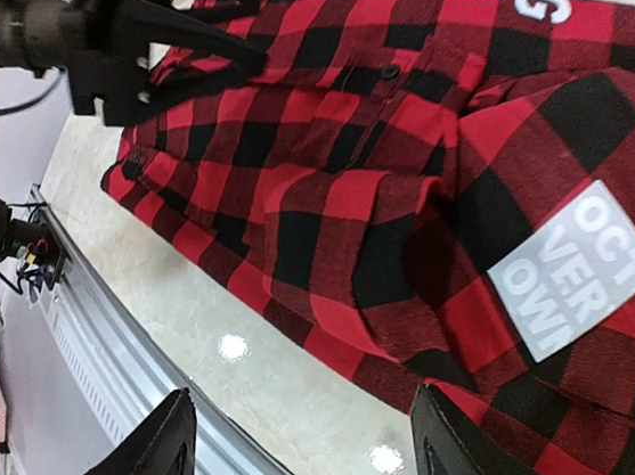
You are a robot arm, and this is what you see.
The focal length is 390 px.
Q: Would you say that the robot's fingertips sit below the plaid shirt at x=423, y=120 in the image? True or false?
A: True.
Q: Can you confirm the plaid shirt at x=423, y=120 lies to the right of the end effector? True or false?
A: True
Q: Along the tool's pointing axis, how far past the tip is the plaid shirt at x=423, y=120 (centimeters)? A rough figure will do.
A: Approximately 13cm.
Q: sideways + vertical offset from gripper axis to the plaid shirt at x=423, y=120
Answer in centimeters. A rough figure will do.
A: Right: 6cm, then up: 5cm.
